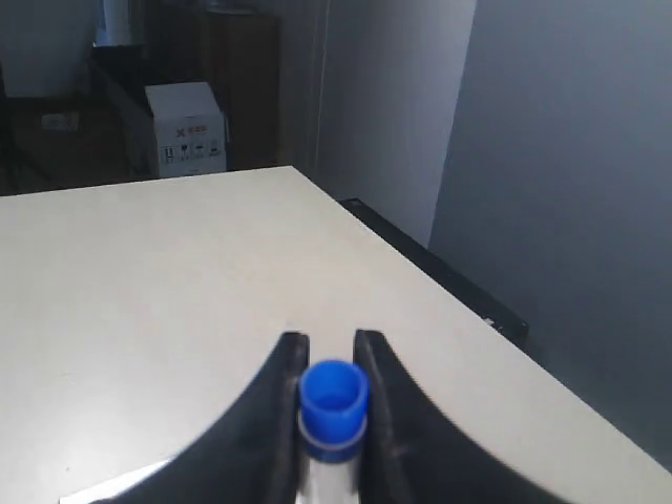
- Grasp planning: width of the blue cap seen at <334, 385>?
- Close to 0.011 m.
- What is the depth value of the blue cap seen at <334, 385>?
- The camera is 0.094 m from the blue cap seen at <334, 385>.
